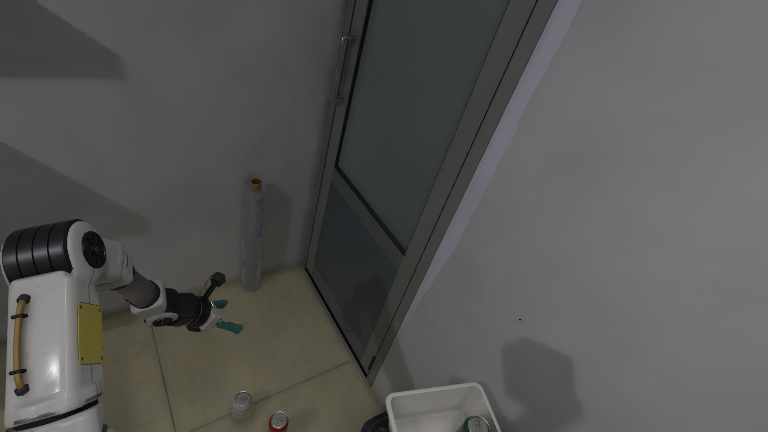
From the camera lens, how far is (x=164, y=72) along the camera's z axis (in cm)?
113.4

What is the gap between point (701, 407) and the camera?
2.130 ft

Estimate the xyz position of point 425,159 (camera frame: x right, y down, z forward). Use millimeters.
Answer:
(121, -165, 1134)

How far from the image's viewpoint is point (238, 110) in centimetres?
133.0

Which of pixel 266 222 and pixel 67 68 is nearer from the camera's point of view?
pixel 67 68

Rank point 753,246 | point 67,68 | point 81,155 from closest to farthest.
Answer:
point 753,246, point 67,68, point 81,155

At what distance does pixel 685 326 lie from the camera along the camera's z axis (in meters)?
0.65

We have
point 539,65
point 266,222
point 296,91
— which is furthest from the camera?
point 266,222

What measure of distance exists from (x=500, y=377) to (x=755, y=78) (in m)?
0.81

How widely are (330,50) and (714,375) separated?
1.33 metres

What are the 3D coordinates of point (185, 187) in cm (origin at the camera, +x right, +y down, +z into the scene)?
(-72.2, -10.4, 141.6)

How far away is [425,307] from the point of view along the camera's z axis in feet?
4.05

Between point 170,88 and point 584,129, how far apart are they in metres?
1.13

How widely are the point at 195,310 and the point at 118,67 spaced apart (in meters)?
0.73

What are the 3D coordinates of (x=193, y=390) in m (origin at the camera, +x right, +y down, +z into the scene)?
(-0.720, 0.660, 1.471)

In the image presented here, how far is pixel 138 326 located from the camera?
1602 mm

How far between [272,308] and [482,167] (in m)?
1.29

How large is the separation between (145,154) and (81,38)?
373mm

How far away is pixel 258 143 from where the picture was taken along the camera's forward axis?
1.46 meters

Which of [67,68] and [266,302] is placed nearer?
[67,68]

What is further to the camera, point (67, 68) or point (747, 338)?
point (67, 68)

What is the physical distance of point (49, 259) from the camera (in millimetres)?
472

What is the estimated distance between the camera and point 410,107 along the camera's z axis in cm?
114.7
